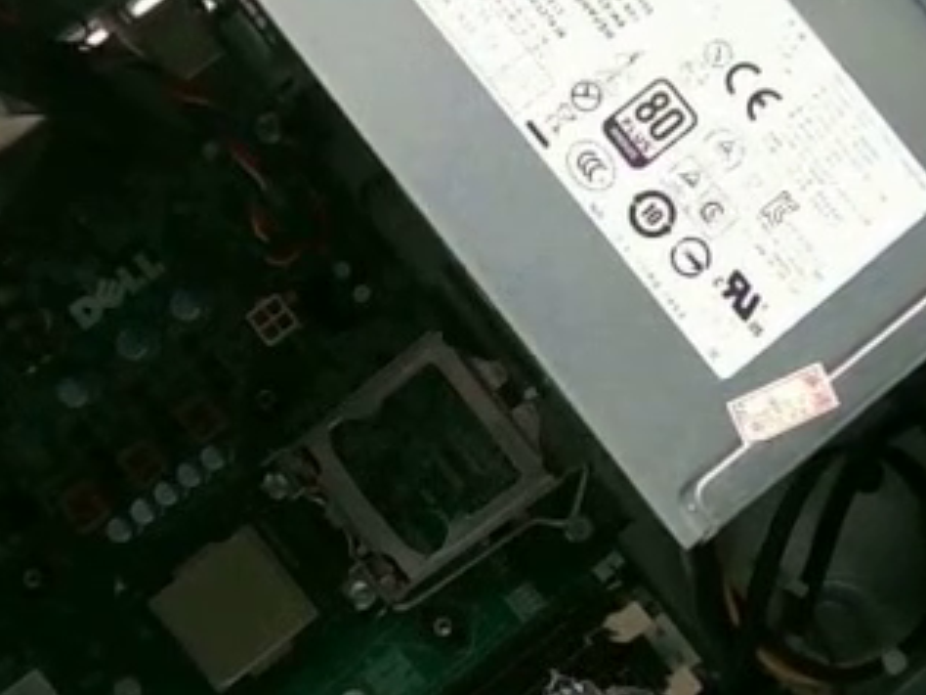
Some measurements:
the cpu @ x=235, y=608, width
I need it in centimeters. Just the number.
Answer: 3.3
Any idea how far the socket @ x=426, y=453 is from the cpu @ x=235, y=608, in centimeters? Just the number.
Answer: 6.2
